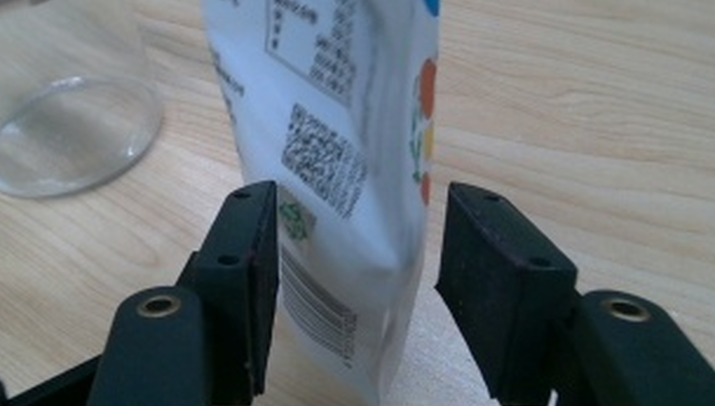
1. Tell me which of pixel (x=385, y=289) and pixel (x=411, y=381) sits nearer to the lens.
pixel (x=385, y=289)
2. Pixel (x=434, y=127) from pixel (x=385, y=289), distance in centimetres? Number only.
13.1
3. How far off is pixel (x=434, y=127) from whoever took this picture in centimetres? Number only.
21.4
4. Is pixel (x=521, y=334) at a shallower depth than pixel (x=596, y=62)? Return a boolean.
true
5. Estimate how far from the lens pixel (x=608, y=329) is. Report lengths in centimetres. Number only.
6.6
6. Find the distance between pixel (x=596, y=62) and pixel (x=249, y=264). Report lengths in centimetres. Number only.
22.6
